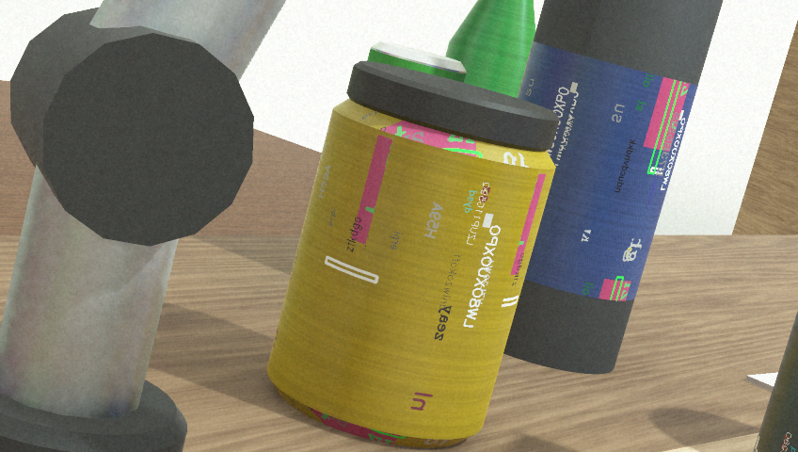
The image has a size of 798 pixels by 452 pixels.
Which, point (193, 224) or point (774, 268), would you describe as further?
point (774, 268)

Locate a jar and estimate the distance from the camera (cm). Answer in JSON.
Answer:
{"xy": [412, 256], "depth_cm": 51.2}

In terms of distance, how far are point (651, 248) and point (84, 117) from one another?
3.112 ft

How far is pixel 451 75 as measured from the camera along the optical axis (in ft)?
2.423

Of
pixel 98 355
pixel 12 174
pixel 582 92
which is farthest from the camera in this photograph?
pixel 12 174

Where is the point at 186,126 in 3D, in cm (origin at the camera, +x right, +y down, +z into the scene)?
(-5.3, -2.5, 35.6)

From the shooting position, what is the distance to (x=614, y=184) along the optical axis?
0.699 meters

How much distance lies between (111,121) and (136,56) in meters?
0.017

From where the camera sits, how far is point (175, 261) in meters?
0.729

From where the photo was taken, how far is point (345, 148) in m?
0.524

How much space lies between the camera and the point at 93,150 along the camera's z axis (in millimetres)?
348

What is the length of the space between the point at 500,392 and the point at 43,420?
31.2 cm

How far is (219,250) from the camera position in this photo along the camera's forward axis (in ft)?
2.558

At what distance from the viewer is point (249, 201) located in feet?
15.274

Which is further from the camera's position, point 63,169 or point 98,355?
point 98,355

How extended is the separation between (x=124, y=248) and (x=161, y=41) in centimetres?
5.6

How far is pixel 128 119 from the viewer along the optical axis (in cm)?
35.0

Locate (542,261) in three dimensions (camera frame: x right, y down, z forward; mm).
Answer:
(72, 18, 707)
